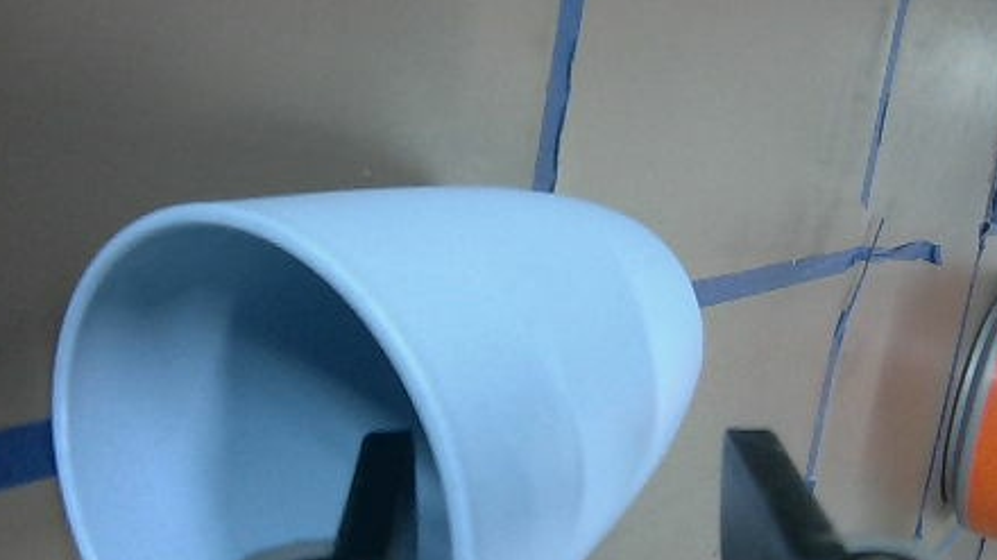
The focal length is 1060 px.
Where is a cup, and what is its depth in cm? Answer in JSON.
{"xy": [513, 325], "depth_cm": 14.6}
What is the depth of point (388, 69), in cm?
21.0
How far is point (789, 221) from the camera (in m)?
0.395
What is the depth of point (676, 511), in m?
0.372
